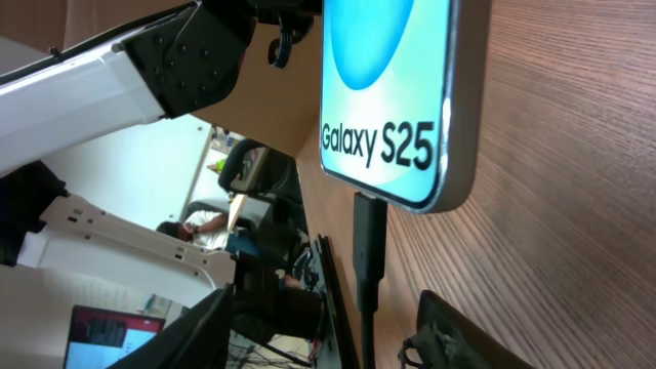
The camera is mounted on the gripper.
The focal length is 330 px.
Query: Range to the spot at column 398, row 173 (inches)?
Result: roughly 2.6in
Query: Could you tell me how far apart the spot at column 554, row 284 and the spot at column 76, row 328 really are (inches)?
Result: roughly 62.5in
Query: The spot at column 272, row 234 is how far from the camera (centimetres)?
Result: roughly 233.8cm
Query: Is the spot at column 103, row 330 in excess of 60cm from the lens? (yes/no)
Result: yes
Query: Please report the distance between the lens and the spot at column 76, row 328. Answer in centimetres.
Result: roughly 125.5cm
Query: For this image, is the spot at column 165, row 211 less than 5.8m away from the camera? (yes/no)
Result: yes
